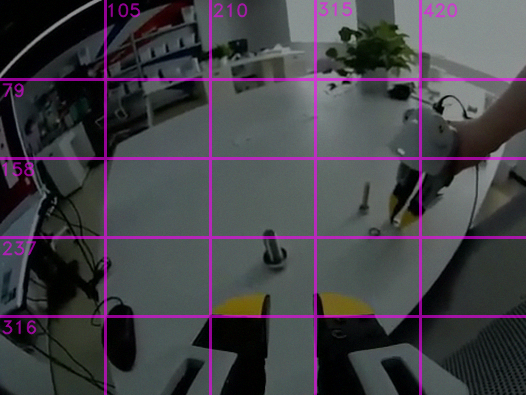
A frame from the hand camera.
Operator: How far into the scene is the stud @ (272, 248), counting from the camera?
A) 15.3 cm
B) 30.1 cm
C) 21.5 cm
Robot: B)
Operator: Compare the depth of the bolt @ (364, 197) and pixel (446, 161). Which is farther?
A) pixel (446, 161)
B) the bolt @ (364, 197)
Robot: B)
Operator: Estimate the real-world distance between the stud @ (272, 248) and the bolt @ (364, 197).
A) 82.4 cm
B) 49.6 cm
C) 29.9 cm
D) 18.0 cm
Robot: D)
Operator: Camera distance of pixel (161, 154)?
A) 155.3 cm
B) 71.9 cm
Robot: B)
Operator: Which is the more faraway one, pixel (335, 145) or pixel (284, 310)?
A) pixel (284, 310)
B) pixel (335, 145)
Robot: B)
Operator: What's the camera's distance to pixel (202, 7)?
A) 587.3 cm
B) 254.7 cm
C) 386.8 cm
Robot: C)
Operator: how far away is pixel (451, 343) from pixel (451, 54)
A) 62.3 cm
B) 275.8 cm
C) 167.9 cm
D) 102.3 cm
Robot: B)
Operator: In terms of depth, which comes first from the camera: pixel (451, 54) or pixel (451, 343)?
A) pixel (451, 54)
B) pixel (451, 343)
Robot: B)
